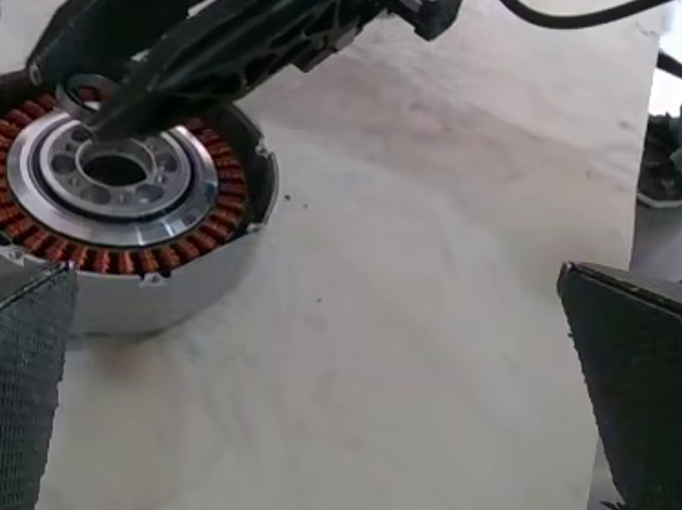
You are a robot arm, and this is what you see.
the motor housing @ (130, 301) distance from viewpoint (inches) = 6.6
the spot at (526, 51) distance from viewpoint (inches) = 14.2
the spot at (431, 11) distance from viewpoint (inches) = 6.5
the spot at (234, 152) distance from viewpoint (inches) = 8.5
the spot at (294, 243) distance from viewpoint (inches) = 8.9
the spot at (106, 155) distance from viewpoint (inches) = 7.5
